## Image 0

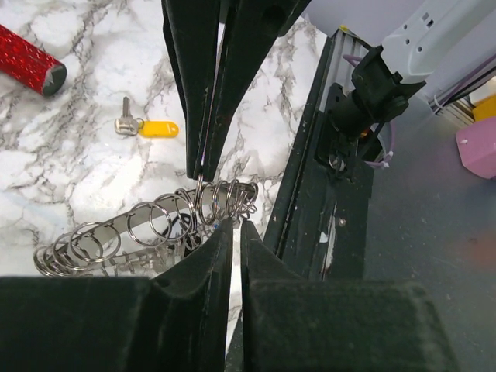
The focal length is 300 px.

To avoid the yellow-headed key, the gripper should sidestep right.
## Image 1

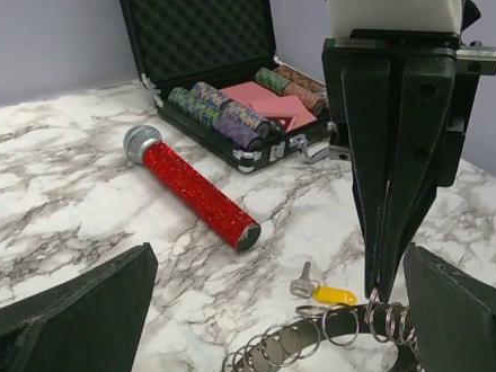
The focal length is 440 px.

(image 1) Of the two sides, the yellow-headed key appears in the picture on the right.
